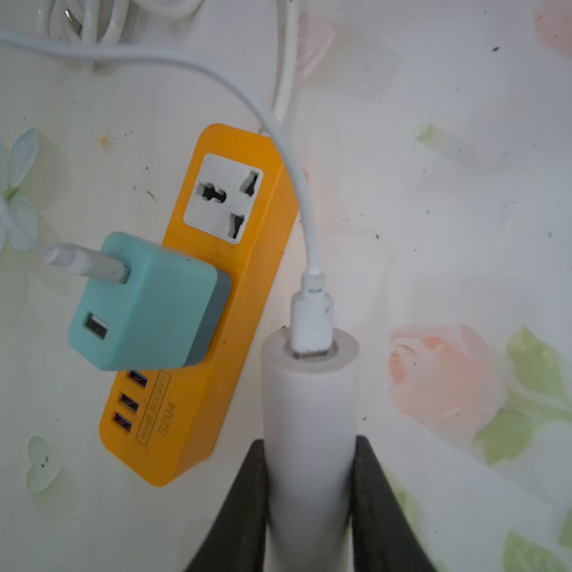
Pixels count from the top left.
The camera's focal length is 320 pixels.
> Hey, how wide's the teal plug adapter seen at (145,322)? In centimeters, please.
Around 4.9 centimeters across.
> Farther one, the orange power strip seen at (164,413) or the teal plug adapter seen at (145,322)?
The orange power strip is farther.
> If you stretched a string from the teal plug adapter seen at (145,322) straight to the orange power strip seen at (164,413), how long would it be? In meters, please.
They're about 0.063 meters apart.
